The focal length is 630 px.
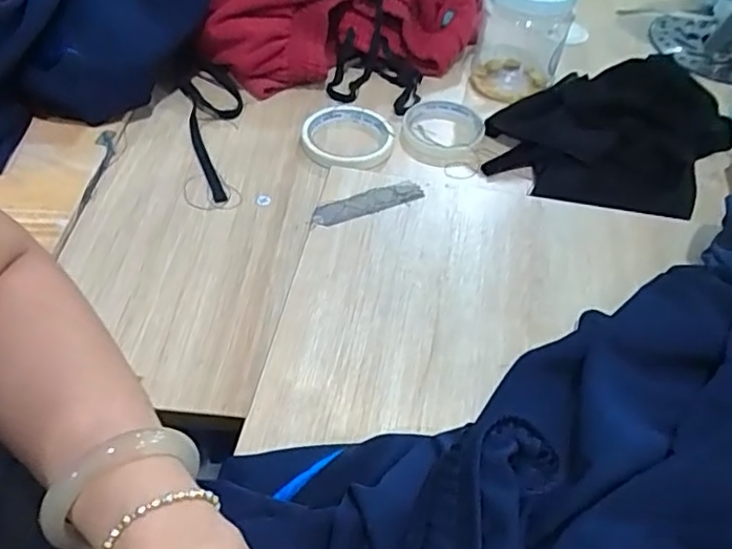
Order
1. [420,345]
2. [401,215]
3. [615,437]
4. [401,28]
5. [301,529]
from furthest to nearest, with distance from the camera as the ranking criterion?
1. [401,28]
2. [401,215]
3. [420,345]
4. [615,437]
5. [301,529]

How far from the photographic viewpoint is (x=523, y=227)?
533 millimetres

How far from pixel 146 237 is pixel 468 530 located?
391 mm

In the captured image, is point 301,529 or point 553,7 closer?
point 301,529

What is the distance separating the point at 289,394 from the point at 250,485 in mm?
74

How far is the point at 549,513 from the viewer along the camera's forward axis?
1.126ft

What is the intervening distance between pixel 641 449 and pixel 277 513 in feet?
0.684

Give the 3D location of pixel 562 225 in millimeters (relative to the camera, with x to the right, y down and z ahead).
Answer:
(165, -42, 535)

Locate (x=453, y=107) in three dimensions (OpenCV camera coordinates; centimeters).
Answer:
(9.6, -18.5, 69.5)

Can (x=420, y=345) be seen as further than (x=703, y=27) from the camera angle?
No

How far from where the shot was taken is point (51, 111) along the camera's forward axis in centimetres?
62.5

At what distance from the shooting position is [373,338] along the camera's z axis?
0.453 meters

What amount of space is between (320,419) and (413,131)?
1.232ft

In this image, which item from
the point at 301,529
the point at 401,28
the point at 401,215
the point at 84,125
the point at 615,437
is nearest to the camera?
the point at 301,529

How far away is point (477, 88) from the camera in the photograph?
29.36 inches

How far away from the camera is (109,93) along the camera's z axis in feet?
2.104

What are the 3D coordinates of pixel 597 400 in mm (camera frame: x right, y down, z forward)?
(142, 77, 392)

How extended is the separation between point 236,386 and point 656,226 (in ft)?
1.210

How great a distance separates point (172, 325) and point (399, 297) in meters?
0.182

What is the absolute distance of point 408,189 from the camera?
0.552 metres

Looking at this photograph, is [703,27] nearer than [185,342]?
No

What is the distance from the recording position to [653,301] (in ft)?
1.460

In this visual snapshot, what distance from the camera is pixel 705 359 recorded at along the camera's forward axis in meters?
0.404
